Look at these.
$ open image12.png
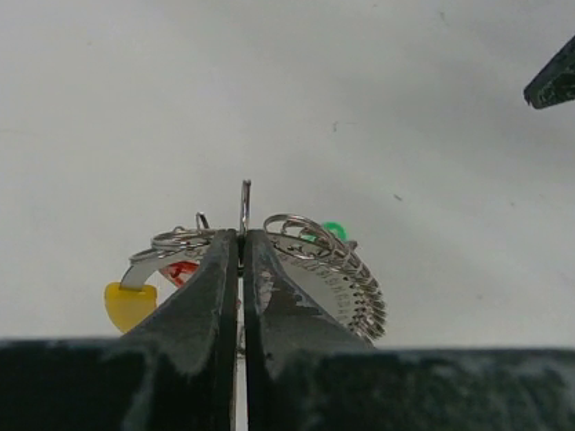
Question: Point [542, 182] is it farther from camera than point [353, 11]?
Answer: no

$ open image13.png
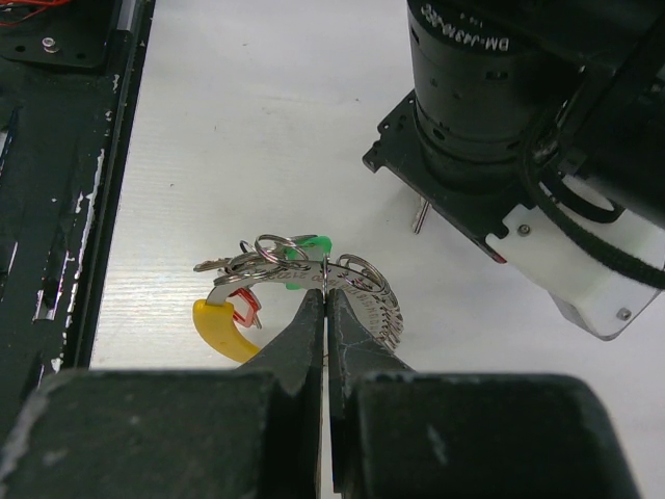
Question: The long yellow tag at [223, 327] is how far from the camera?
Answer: around 0.185 meters

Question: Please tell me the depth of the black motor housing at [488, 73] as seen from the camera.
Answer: around 0.115 meters

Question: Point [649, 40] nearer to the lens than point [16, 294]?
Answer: yes

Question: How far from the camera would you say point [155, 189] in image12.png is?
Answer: around 0.411 meters

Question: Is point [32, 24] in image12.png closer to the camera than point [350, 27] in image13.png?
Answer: no

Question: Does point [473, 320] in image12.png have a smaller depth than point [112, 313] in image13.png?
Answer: no

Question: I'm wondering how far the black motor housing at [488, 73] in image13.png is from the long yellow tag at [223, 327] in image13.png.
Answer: around 0.146 meters

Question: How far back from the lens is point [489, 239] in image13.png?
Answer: around 0.194 meters

